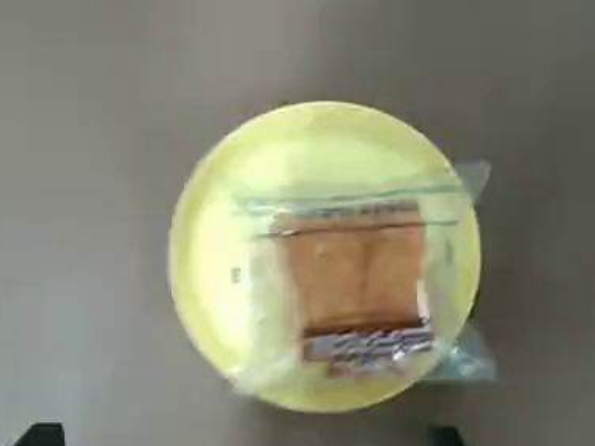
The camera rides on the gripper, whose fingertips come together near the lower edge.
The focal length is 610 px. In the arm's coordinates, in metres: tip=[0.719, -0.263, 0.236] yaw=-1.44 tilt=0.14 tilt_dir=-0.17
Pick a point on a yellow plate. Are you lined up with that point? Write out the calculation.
Yellow plate: at (329, 141)
Where the gripper would land: (259, 317)
Offset right in the picture ≈ 0.045 m
Offset up in the picture ≈ 0.111 m
Picture right, in the arm's axes = (cos(yaw), sin(yaw)) = (cos(-1.44), sin(-1.44)) = (0.130, -0.991)
Picture up, in the arm's axes = (-sin(yaw), cos(yaw)) = (0.991, 0.130)
Move = offset right × picture right + offset up × picture up = 0.045 × (0.130, -0.991) + 0.111 × (0.991, 0.130) = (0.116, -0.030) m
Target = tip + move = (0.719, -0.263) + (0.116, -0.030) = (0.835, -0.293) m
Distance to move = √(0.116² + (-0.030)²) = 0.120 m
Lined up (within 0.02 m)? 0.120 ≥ 0.02, so no
